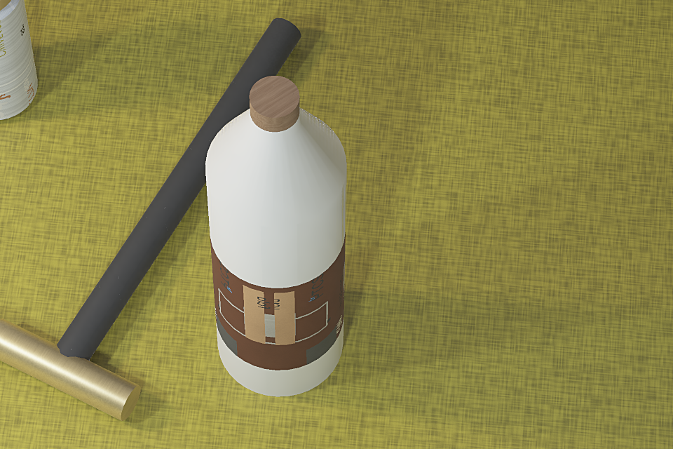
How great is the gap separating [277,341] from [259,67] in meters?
0.26

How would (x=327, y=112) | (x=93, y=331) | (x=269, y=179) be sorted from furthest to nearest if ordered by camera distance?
(x=327, y=112) > (x=93, y=331) > (x=269, y=179)

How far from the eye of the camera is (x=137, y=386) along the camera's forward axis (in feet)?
5.74

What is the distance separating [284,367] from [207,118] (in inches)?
8.81

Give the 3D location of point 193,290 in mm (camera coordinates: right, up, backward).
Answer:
(-101, -46, -1814)

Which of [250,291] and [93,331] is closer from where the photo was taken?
[250,291]

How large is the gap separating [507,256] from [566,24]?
208 mm

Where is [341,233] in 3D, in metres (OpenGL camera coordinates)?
(0.003, -0.006, -1.633)

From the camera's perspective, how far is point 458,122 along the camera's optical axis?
6.190 ft

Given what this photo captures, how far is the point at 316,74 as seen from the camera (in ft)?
6.26

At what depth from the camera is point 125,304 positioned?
5.887 ft

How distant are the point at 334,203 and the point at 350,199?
0.877 feet

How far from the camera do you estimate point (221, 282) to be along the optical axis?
1672 mm

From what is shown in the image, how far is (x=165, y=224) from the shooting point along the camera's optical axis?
1814 mm

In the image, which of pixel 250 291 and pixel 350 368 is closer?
pixel 250 291

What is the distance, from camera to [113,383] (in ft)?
5.73

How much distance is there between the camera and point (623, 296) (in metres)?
1.81
